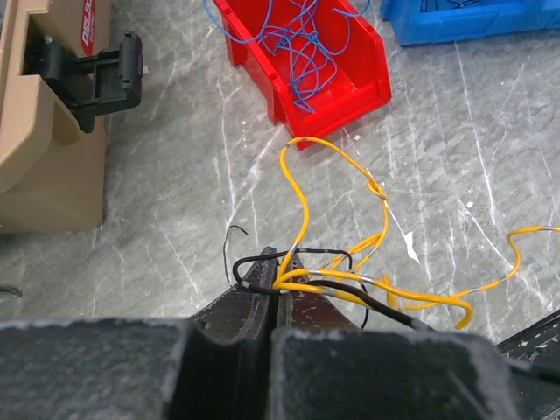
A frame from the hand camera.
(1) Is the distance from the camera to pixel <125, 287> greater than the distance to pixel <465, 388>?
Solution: yes
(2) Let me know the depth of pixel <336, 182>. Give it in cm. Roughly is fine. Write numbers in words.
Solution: forty centimetres
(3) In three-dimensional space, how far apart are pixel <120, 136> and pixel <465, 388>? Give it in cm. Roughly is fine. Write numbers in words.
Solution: forty-four centimetres
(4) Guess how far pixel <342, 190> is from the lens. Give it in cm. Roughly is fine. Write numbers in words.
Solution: forty centimetres
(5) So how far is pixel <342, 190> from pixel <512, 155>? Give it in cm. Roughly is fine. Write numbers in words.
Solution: twenty centimetres
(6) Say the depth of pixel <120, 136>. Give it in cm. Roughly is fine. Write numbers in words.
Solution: forty-two centimetres
